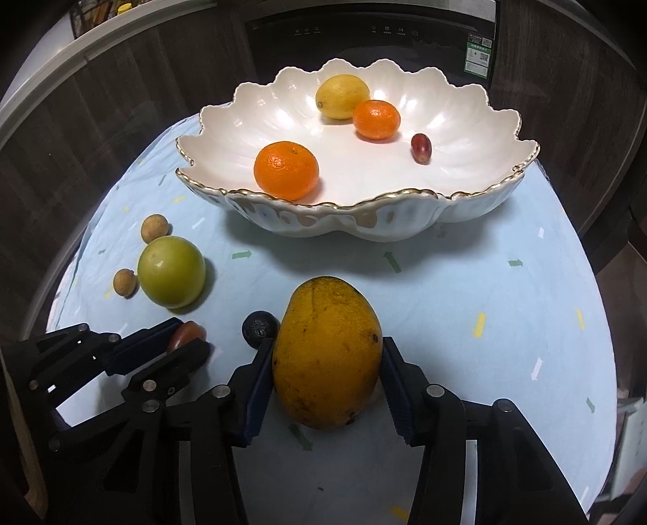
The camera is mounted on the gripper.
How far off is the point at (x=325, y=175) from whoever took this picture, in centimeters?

18.8 centimeters

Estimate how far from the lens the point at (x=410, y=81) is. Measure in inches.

8.1 inches

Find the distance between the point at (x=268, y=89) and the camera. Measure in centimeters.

21.5 centimeters

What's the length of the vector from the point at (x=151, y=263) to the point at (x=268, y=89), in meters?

0.229 meters

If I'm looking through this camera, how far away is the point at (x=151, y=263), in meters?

0.121 meters

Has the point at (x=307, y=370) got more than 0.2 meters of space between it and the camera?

no

